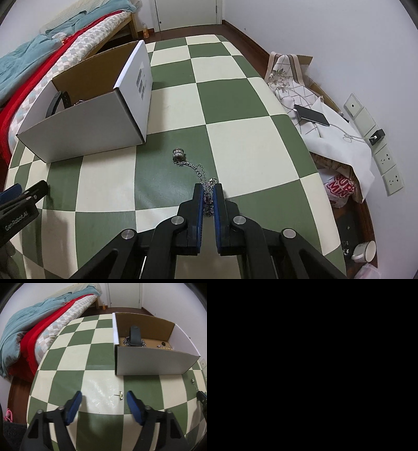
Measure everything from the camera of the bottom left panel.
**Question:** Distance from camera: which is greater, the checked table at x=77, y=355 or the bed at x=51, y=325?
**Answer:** bed

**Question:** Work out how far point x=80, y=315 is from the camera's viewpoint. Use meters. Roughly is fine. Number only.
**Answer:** 0.54

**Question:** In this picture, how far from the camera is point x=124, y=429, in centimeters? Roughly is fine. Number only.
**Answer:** 10

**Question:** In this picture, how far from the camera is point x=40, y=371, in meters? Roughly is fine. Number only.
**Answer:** 0.17

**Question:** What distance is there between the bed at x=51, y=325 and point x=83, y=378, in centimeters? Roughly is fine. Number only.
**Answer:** 37

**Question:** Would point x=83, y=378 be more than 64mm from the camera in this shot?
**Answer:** Yes.

